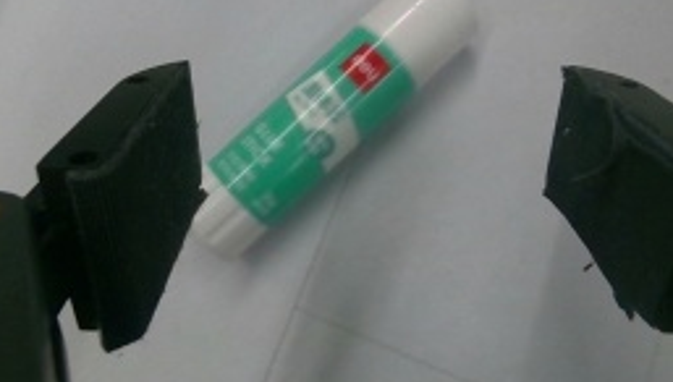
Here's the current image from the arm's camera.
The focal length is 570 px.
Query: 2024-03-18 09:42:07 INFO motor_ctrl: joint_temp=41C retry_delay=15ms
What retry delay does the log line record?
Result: The log line records a retry delay of 15 ms.
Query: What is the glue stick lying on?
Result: The glue stick is lying on a pale, whitish surface with faint lines on it.
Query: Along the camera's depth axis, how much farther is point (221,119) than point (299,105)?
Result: 2.8cm
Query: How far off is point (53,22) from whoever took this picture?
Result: 19.2cm
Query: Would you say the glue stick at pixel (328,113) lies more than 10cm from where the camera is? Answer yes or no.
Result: Yes
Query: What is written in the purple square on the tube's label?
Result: The square is red, not purple.
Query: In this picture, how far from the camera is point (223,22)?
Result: 18.3cm
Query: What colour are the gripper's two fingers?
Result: The gripper's fingers are black.
